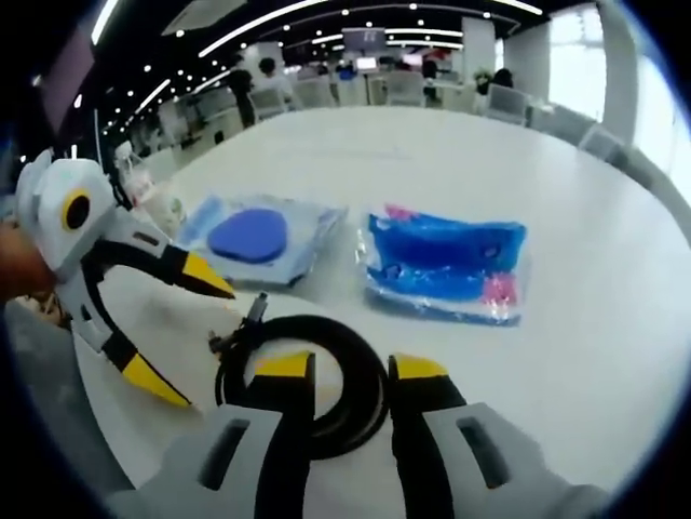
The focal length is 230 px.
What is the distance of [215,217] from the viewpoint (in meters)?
0.27

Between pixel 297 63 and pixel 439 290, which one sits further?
pixel 297 63

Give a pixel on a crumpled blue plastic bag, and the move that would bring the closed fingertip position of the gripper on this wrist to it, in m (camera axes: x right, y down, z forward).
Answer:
(443,260), offset (0.063, -0.052, 0.046)

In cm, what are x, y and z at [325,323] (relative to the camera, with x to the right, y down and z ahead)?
(-1.7, 4.8, 15.6)

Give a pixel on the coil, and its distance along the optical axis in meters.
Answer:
(324, 378), 0.133 meters

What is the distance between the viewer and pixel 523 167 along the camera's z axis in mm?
328

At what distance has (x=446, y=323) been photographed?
0.494ft

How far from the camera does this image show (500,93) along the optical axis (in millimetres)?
1472

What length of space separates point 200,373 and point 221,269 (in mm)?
110

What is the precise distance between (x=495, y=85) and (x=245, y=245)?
2.56 meters

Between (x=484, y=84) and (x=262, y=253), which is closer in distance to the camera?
(x=262, y=253)

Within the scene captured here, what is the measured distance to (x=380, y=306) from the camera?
0.554 ft

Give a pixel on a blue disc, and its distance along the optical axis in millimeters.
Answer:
(251, 235), 233 millimeters

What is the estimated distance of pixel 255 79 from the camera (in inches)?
81.59

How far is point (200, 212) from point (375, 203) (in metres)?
0.23

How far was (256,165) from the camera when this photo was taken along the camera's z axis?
427 millimetres

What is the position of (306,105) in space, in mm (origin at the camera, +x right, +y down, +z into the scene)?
(-607, -2064, 2629)

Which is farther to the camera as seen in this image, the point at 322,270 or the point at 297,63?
the point at 297,63

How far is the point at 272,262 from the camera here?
209 millimetres

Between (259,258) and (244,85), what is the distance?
359.7 cm
